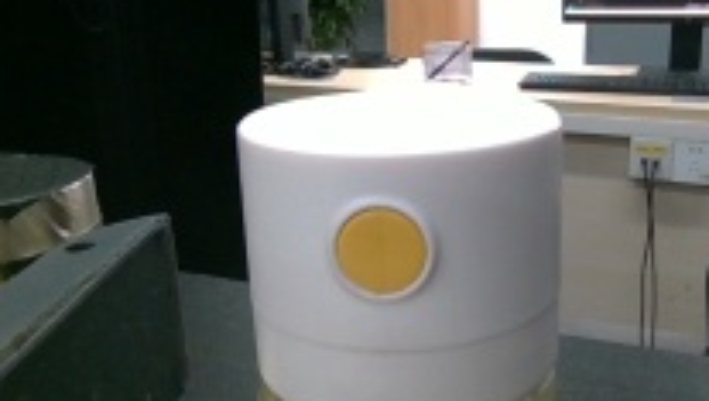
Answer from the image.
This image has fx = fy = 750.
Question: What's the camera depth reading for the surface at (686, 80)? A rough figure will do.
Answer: ~158 cm

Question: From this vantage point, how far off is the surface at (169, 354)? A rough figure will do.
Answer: ~10 cm

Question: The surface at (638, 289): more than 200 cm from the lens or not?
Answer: no

